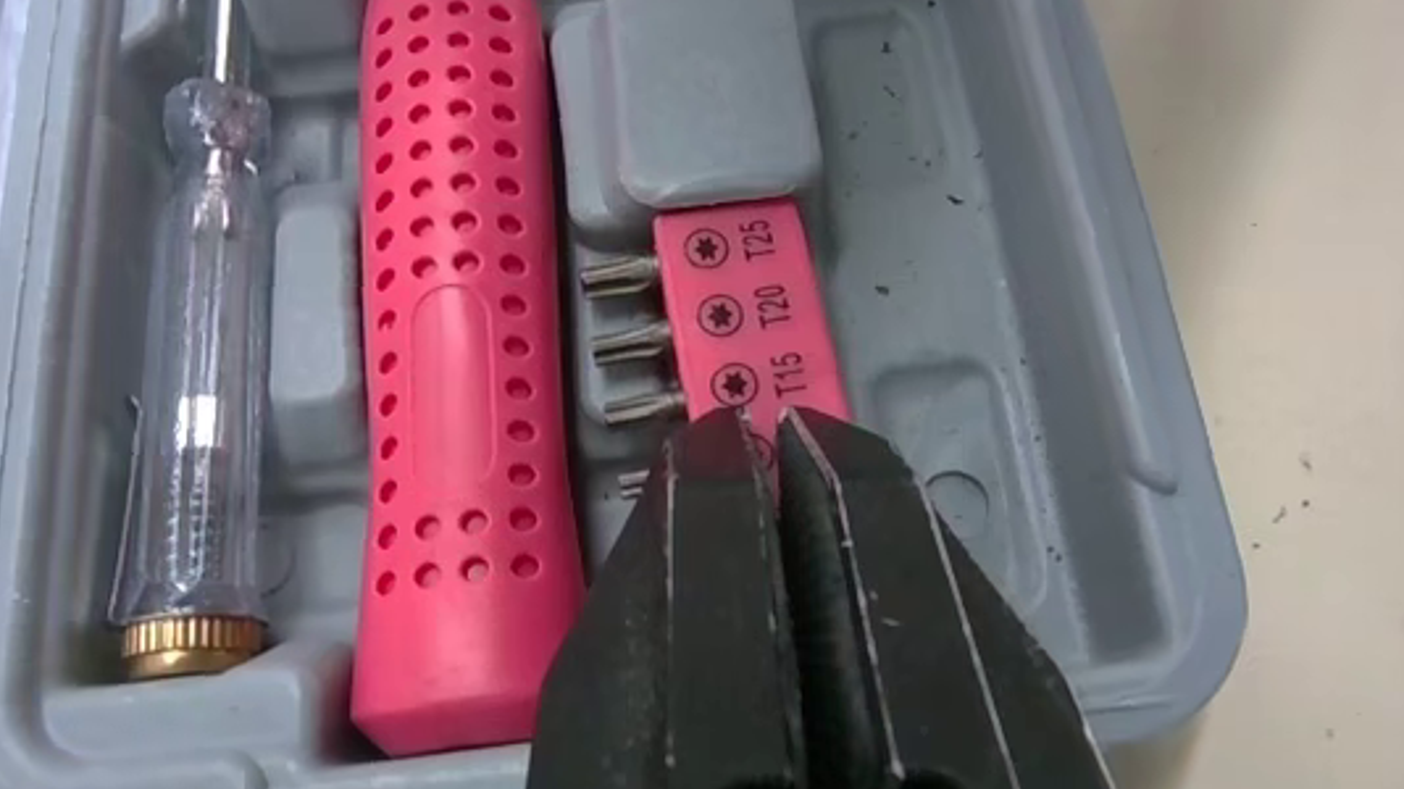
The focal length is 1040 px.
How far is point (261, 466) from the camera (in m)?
0.116
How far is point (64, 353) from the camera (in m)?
0.106
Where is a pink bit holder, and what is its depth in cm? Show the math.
Location: (748, 298)
Edge pixels: (676, 356), (827, 321)
Size in pixels = sqrt((827 - 676)^2 + (356 - 321)^2) = 155 px
Real size: about 1.7 cm
Depth = focal length * real size / size in pixels = 1040 * 1.7 / 155 = 11.4 cm
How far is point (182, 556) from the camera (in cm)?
10.6
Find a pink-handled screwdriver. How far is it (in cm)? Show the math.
Location: (461, 309)
Edge pixels: (362, 311), (560, 315)
Size in pixels = sqrt((560 - 362)^2 + (315 - 311)^2) = 198 px
Real size: about 2.1 cm
Depth = focal length * real size / size in pixels = 1040 * 2.1 / 198 = 11.0 cm
